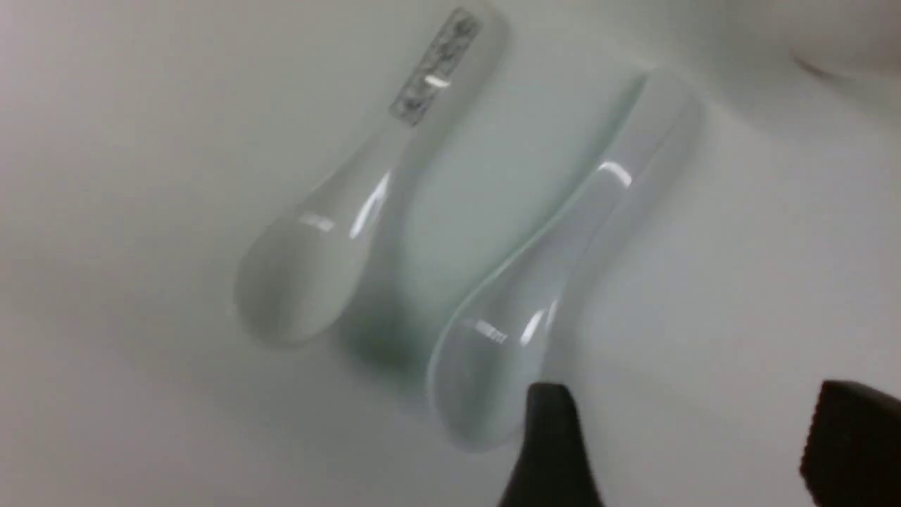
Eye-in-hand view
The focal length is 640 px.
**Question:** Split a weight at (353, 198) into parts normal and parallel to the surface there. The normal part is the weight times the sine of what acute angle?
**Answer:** 89 degrees.

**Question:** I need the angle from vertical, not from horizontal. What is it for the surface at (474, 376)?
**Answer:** 89 degrees.

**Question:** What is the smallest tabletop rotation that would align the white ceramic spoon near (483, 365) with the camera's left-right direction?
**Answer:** 61 degrees.

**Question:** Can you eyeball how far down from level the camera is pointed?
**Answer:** 84 degrees.

